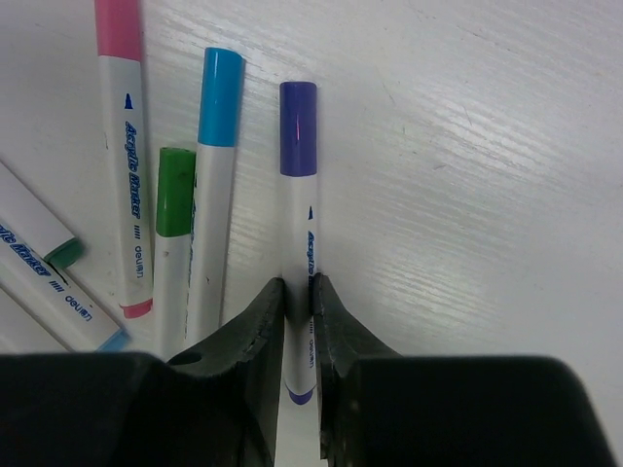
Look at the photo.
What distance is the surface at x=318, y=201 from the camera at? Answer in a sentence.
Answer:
Its depth is about 140 mm.
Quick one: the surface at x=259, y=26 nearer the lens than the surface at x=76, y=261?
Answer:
yes
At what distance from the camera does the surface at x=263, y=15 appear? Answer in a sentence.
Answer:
The camera is 124 mm from the surface at x=263, y=15.
